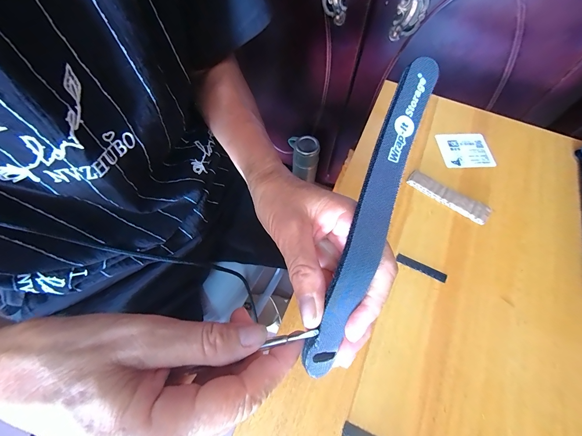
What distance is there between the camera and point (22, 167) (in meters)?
0.169

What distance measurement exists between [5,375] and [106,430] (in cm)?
4.9

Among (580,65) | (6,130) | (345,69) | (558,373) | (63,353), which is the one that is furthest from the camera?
(345,69)

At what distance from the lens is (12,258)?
0.633 feet

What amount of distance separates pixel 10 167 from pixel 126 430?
170 mm

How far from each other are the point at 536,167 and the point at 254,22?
35.9cm

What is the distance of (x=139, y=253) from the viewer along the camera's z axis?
265 mm

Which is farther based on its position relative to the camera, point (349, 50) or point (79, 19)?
point (349, 50)

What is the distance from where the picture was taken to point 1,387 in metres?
0.108

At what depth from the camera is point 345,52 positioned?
485 mm

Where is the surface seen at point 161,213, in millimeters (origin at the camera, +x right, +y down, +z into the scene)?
(-136, -4, 282)

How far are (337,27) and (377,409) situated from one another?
52.5cm

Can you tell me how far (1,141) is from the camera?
14.8cm

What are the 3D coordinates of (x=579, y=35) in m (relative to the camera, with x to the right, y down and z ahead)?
(0.372, -0.236, 0.348)

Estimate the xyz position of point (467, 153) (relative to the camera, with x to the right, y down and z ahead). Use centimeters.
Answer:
(21.0, -7.7, 32.0)

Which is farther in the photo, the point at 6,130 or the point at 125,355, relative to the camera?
the point at 6,130

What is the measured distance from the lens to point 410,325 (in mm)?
237

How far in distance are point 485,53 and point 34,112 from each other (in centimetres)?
53.7

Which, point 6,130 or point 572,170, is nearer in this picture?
point 6,130

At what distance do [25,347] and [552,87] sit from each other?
0.639 meters

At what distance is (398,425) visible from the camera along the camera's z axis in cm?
20.4

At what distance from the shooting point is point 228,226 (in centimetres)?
42.1

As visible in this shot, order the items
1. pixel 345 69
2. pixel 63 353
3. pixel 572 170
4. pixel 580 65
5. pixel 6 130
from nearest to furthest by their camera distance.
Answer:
pixel 63 353, pixel 6 130, pixel 572 170, pixel 580 65, pixel 345 69
